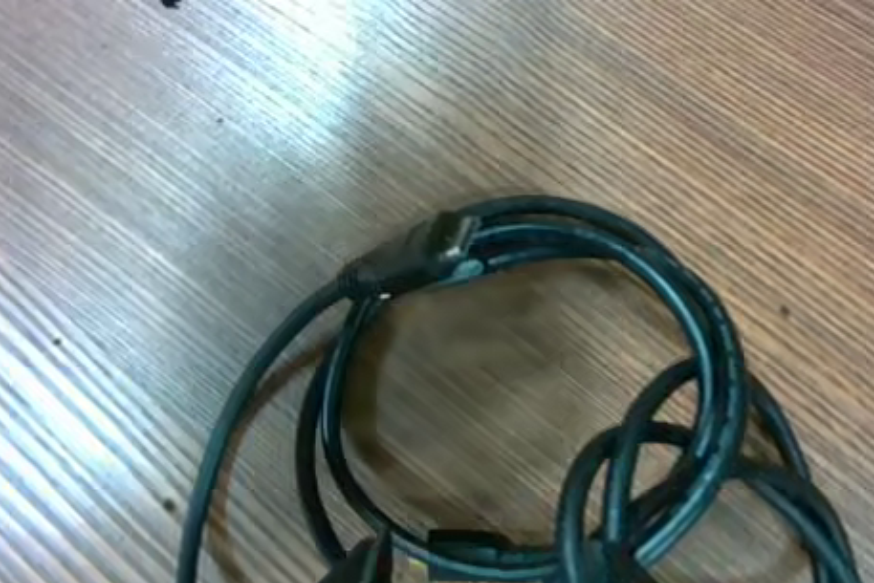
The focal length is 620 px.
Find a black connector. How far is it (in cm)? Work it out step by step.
Position in the image: (412, 260)
Edges: (404, 238), (428, 286)
Apparent span = sqrt((428 - 404)^2 + (286 - 238)^2) = 54 px
Actual span: about 1.7 cm
Distance from the camera = focal length * actual span / apparent span = 620 * 1.7 / 54 = 19.5 cm
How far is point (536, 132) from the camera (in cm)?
19.4
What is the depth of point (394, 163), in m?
0.198
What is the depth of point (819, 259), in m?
0.182
